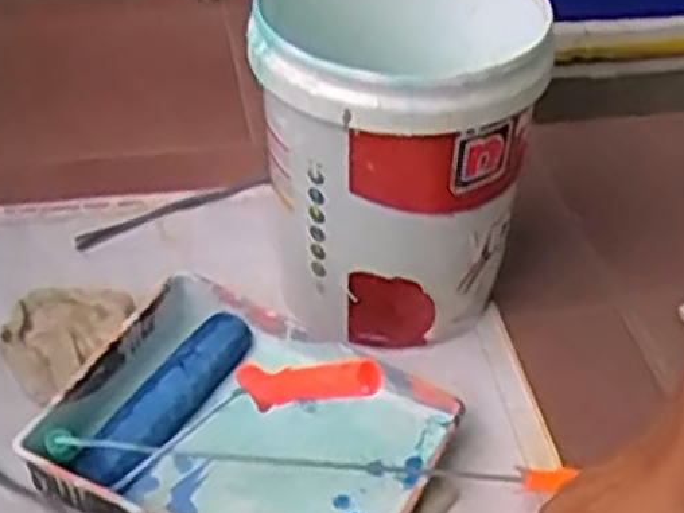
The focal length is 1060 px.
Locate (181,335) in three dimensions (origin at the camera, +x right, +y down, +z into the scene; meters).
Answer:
(-0.158, 0.078, 1.060)

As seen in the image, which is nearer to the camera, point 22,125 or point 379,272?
point 379,272

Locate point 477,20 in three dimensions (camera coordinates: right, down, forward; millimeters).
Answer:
(134, -233, 1047)

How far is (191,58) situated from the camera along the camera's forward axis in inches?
58.52

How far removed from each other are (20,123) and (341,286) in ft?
1.78

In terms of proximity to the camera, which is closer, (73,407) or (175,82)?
(73,407)

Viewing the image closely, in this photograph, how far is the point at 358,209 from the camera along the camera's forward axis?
3.296 ft

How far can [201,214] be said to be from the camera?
49.08 inches

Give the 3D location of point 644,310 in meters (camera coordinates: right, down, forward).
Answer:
(0.333, 0.059, 1.157)

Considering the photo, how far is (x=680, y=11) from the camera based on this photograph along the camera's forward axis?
131.3 cm

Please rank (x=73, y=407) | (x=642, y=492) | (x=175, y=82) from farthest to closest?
1. (x=175, y=82)
2. (x=73, y=407)
3. (x=642, y=492)

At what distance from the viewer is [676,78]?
51.39 inches

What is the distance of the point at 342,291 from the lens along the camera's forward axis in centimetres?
107.0

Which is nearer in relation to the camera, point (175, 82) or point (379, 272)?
point (379, 272)

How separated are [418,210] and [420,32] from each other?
180mm

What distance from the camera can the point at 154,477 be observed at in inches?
37.48

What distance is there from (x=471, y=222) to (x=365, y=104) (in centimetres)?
20.0

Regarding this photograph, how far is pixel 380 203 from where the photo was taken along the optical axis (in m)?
1.00

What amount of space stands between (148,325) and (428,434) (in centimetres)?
29.1

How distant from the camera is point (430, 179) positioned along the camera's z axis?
97.0 centimetres

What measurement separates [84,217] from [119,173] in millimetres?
138

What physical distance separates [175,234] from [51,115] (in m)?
0.29

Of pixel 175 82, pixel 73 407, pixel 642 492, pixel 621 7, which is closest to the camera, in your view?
pixel 642 492
